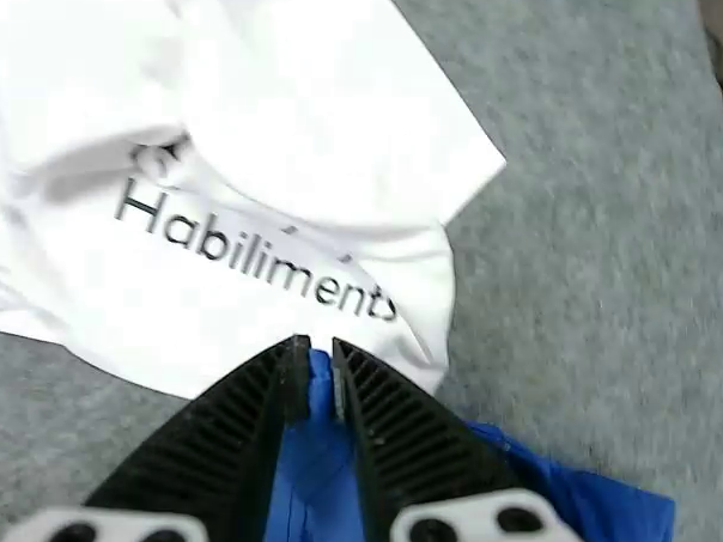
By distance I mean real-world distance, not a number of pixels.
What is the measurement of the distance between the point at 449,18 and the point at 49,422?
0.886ft

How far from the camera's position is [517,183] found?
29.4cm

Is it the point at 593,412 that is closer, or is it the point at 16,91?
the point at 16,91

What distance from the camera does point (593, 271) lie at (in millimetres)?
314

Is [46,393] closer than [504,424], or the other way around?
[46,393]

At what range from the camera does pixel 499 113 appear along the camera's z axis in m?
0.288

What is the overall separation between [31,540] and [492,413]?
265 mm

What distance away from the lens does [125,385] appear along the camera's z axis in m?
0.247

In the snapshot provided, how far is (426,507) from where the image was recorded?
0.076 m

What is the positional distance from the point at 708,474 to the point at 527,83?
0.878 ft

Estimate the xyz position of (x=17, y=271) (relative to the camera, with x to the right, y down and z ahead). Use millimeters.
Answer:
(-145, 0, 225)

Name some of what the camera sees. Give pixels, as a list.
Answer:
- blue shirt [617, 516]
- white printed shirt [247, 126]

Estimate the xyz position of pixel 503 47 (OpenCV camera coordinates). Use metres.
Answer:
(0.073, -0.116, 0.285)

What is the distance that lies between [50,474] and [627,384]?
1.016 ft

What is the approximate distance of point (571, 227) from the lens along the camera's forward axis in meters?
0.307

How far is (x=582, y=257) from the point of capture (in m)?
0.311

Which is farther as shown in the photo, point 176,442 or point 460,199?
point 460,199

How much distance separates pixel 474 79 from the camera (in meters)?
0.282
